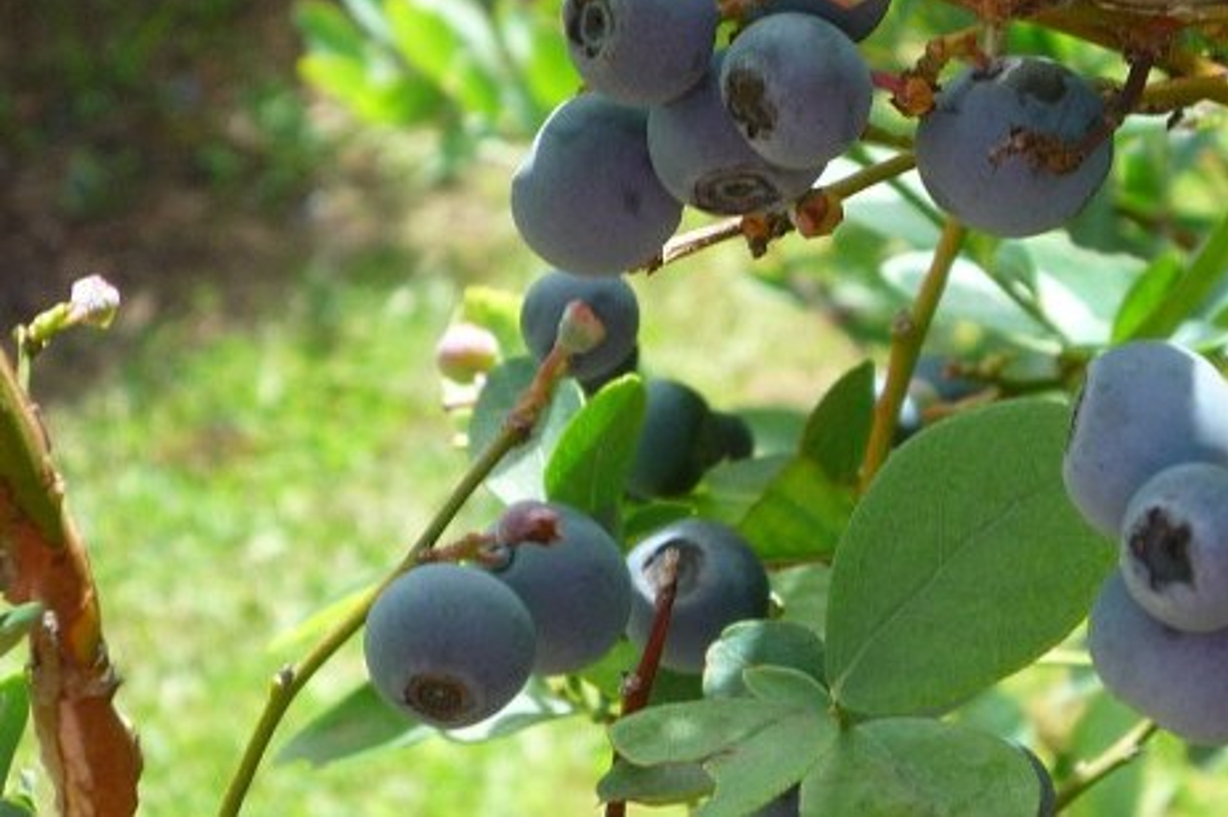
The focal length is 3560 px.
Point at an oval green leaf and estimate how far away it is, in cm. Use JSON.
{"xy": [958, 563], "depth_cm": 27.6}
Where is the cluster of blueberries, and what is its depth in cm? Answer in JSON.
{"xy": [566, 553], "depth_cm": 29.8}
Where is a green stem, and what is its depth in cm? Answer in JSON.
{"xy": [908, 348], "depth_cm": 32.6}
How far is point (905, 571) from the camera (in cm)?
27.8
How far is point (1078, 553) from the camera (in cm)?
27.2
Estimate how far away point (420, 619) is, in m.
0.290
